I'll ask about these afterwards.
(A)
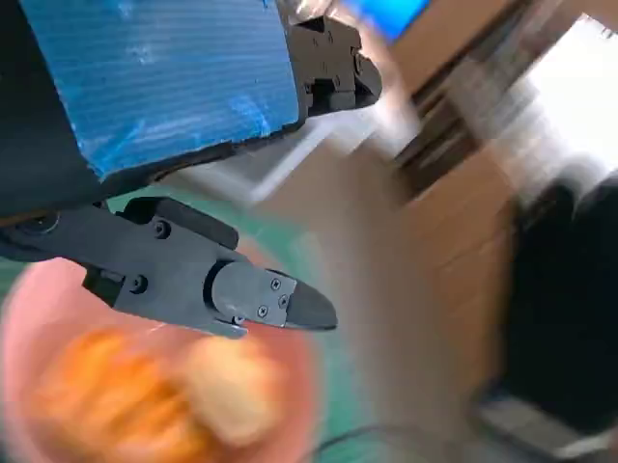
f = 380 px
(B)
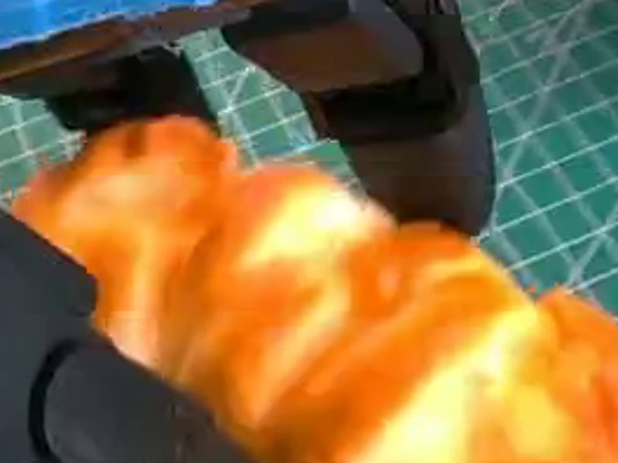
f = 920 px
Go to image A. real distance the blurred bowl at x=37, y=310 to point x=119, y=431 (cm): 7.8
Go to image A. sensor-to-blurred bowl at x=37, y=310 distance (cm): 18.7
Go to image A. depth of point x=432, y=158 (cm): 293.0
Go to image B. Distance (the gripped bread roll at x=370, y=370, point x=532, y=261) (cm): 6.6
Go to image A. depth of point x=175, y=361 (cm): 27.9
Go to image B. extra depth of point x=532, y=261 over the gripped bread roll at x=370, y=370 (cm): 5.4
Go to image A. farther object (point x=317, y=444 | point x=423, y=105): point x=423, y=105
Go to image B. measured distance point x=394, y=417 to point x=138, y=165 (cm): 5.4
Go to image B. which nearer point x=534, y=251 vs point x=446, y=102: point x=446, y=102
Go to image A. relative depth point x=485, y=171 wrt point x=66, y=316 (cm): 230.8
